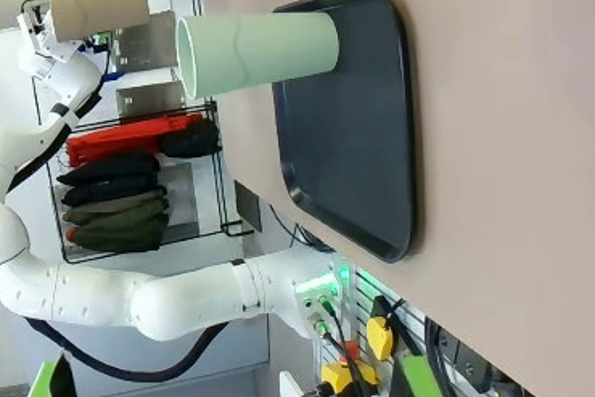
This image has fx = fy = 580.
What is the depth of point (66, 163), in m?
4.153
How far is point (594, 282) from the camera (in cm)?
29.9
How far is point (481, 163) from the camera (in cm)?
39.6
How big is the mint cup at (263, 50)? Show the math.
Actual span: about 17.1 cm
Endpoints: (179, 59), (339, 42)
Span in the image = sqrt((339 - 179)^2 + (59 - 42)^2) = 161 px
